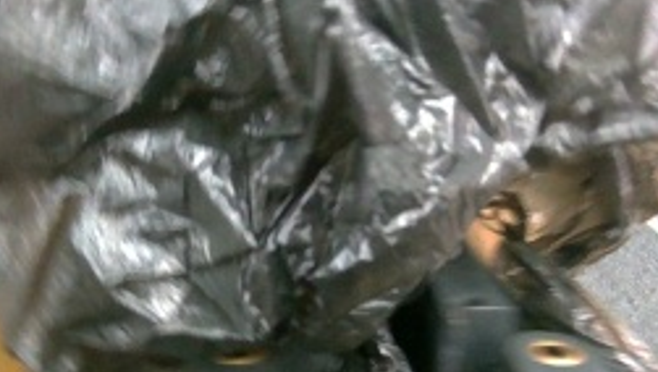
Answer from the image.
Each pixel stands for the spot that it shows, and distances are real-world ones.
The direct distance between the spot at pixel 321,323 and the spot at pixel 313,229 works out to 1.3 cm.
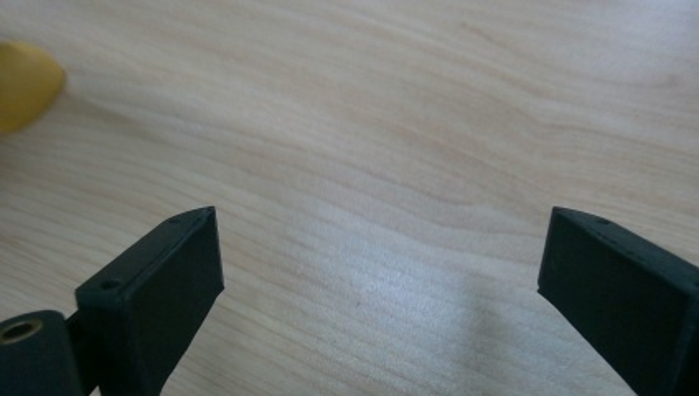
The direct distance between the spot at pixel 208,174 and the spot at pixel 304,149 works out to 4.1 cm.
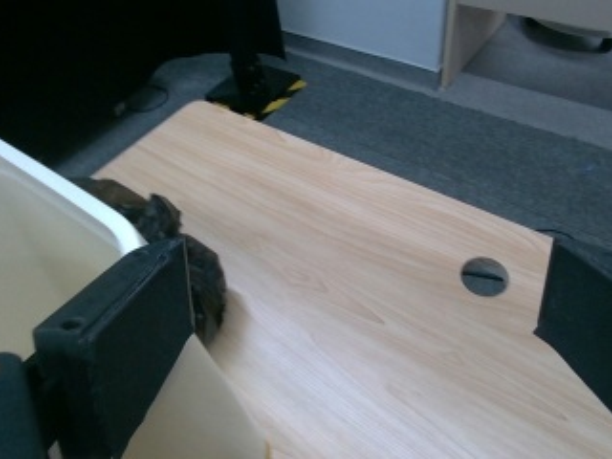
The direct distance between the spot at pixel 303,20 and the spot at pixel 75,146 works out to 110.0 cm.
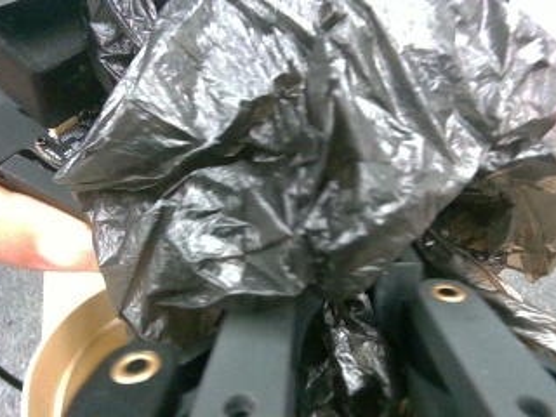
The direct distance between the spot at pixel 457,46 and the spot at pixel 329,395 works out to 7.1 cm.
